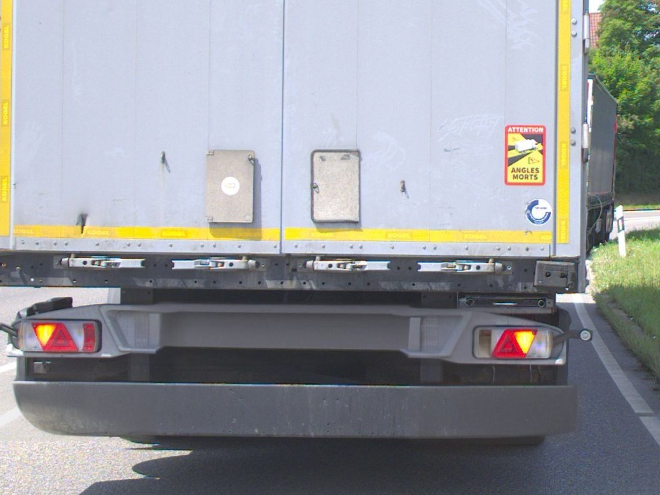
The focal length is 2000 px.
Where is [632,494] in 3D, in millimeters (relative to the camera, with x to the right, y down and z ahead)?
(1450, 1179, 9596)

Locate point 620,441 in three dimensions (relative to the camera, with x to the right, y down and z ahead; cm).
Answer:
(169, 112, 1161)

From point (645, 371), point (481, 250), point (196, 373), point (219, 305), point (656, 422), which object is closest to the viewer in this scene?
point (481, 250)

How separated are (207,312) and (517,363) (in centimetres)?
233

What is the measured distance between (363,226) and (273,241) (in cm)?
46

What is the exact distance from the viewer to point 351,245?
8.32 metres

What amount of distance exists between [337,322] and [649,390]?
295 cm

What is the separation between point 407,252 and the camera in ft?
27.3

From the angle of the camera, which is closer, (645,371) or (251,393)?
(251,393)

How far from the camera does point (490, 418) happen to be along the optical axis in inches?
331

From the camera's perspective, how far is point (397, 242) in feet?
27.3

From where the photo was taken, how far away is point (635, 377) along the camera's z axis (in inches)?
606

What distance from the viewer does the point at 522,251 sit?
27.2 feet

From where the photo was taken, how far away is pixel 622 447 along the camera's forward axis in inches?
445

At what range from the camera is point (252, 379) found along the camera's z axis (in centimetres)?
924

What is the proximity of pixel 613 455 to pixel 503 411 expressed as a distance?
8.93ft

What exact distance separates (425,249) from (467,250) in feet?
0.57

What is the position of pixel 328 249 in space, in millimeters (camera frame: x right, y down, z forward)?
(-5, 7, 8346)

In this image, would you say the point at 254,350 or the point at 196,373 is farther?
the point at 196,373

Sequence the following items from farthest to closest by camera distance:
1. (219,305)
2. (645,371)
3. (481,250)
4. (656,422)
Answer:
(645,371), (656,422), (219,305), (481,250)

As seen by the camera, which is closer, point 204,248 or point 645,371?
point 204,248

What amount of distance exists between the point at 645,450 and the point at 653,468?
75 centimetres

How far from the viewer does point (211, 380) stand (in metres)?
9.31
